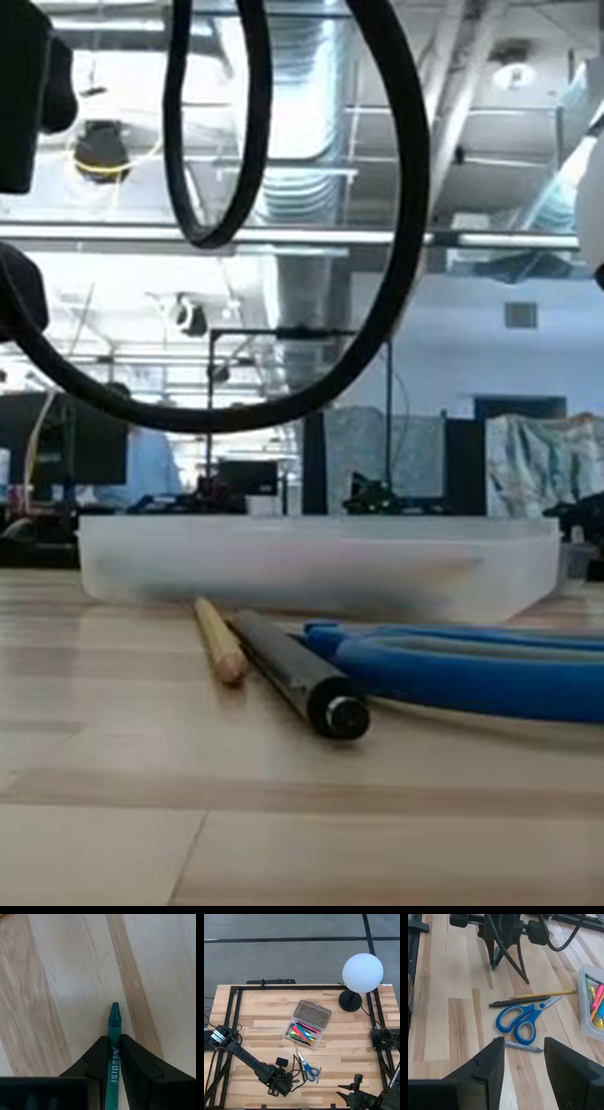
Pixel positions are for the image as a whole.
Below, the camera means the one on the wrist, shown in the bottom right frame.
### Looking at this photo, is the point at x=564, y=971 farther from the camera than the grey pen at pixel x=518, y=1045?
Yes.

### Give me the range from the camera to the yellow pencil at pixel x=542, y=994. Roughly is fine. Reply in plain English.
The camera sees the yellow pencil at pixel x=542, y=994 at a depth of 15 inches.

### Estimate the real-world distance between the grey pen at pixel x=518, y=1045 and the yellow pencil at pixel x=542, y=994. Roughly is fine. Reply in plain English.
The grey pen at pixel x=518, y=1045 and the yellow pencil at pixel x=542, y=994 sit about 6 inches from each other.

